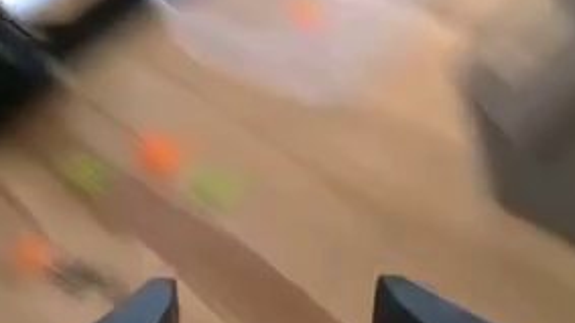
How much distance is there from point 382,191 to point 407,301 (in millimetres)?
312

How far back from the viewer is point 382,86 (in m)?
0.469

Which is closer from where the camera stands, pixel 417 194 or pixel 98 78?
pixel 417 194

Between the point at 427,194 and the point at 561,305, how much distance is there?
98 millimetres

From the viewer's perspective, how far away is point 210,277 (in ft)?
1.292

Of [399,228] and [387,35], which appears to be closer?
[399,228]

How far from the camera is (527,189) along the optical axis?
0.376 meters

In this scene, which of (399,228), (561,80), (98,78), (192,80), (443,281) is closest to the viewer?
(443,281)

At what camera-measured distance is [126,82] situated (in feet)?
1.837

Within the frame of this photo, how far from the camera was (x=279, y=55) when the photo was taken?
1.722 ft

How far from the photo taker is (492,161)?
1.158 feet

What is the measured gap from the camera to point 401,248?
37.3 cm

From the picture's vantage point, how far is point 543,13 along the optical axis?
18.67 inches

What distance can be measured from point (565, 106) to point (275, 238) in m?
0.190

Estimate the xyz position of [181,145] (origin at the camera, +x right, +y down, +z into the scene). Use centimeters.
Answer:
(-7.9, -1.2, 48.4)

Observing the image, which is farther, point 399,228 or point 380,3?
point 380,3

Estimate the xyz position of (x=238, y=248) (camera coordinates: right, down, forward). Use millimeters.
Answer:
(-31, 54, 403)

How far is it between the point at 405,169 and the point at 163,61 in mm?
251

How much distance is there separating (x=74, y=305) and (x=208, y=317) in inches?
3.78

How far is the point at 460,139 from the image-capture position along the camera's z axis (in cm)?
41.8

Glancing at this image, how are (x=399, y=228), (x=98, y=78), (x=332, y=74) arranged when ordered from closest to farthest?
(x=399, y=228)
(x=332, y=74)
(x=98, y=78)

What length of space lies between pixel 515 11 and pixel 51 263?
0.369 metres

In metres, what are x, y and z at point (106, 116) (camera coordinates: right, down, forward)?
(-0.150, -0.037, 0.534)
